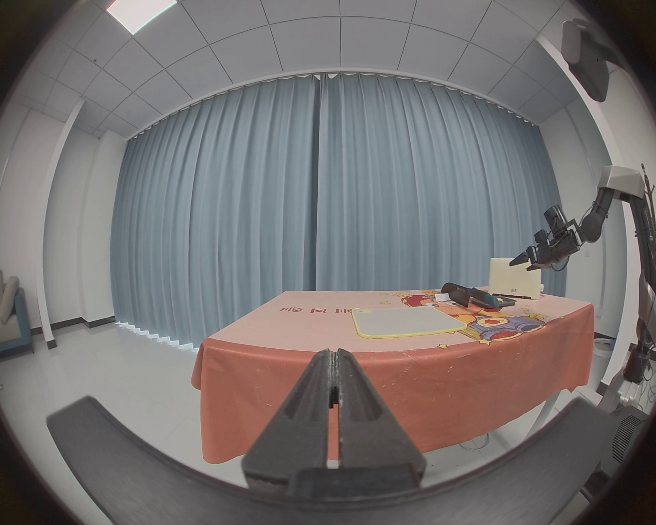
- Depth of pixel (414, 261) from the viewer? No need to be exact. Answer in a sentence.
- Measured from the camera, pixel (414, 261) is 1.3 metres away.
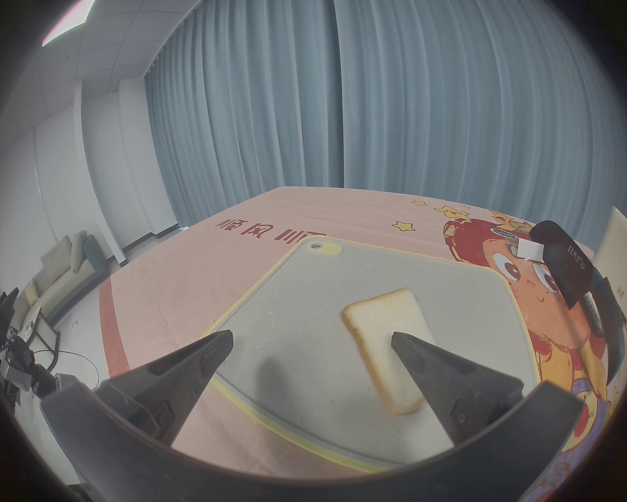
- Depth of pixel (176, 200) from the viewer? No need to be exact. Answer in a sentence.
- Measured from the camera, pixel (176, 200) is 2.2 metres away.
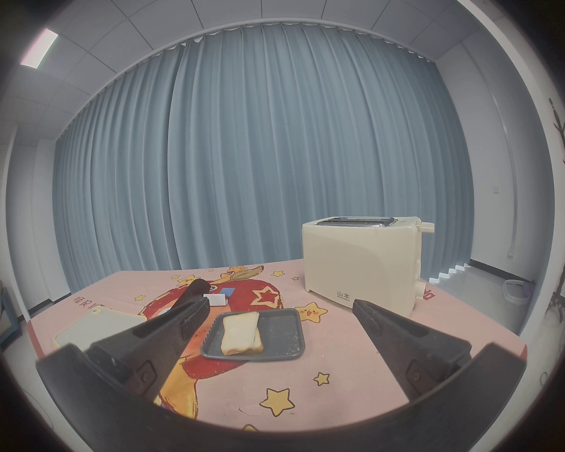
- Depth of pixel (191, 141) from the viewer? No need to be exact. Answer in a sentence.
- Measured from the camera, pixel (191, 141) is 0.9 metres away.
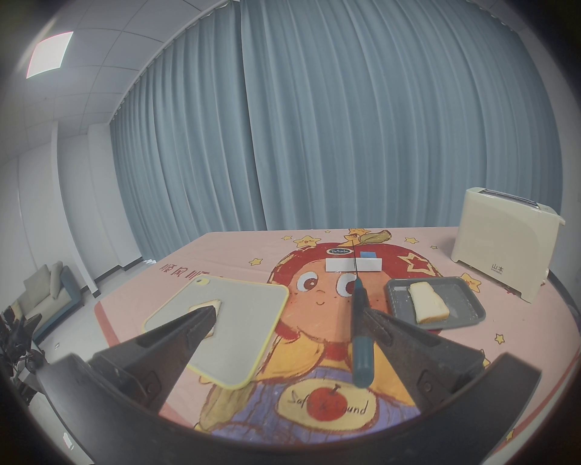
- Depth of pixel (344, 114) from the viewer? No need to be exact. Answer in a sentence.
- Measured from the camera, pixel (344, 114) is 0.8 metres away.
